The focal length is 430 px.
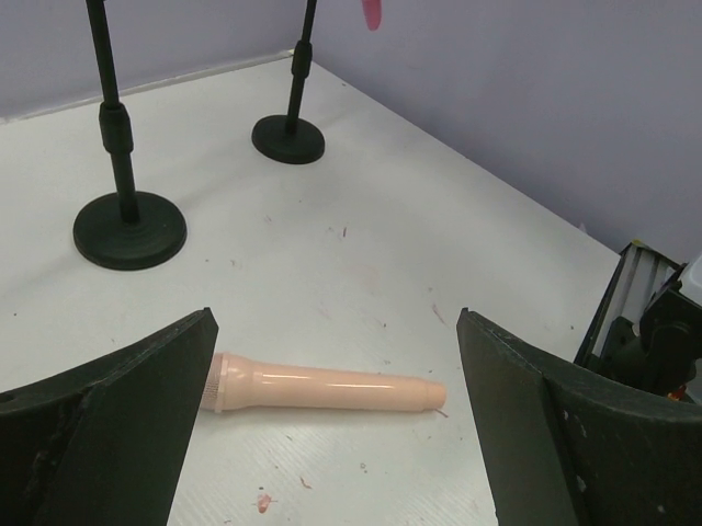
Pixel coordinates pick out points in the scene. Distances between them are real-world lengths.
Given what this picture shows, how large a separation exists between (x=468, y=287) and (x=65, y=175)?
50.2 centimetres

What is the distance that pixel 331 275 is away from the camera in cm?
49.8

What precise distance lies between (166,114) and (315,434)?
1.664 ft

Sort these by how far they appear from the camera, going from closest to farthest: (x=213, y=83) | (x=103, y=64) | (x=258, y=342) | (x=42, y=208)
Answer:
(x=103, y=64)
(x=258, y=342)
(x=42, y=208)
(x=213, y=83)

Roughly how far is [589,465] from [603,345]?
0.541 m

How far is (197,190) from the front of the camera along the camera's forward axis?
1.756ft

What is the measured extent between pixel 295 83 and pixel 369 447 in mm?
468

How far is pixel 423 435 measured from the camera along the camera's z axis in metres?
0.396

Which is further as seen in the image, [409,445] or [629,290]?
[629,290]

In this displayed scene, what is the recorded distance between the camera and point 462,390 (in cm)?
43.8

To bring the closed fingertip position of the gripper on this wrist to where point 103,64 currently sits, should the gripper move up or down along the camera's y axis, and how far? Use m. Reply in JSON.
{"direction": "up", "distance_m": 0.178}

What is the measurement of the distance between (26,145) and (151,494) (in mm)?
572

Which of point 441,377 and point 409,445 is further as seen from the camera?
point 441,377

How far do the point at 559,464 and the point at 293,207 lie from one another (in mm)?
508

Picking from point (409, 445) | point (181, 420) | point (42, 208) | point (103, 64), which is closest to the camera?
point (181, 420)

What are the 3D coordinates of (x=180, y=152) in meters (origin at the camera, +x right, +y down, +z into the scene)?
(-0.233, -0.155, 0.573)

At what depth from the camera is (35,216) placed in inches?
17.64

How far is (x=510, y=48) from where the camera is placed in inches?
26.37

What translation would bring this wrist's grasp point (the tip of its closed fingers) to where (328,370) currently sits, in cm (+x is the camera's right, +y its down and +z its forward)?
(-1.6, 7.2, 23.2)

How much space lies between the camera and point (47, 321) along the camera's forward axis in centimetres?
37.7

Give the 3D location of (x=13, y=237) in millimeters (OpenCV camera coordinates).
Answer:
(-340, -31, 425)

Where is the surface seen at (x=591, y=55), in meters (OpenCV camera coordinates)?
(0.343, -0.307, 0.612)

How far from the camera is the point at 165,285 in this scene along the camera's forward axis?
433 millimetres

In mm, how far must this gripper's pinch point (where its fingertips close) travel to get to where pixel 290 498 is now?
249

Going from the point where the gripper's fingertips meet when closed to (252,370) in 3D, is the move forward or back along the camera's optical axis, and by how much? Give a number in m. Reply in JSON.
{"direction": "forward", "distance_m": 0.203}

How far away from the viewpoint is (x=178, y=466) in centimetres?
12.0

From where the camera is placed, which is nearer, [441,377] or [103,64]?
[103,64]
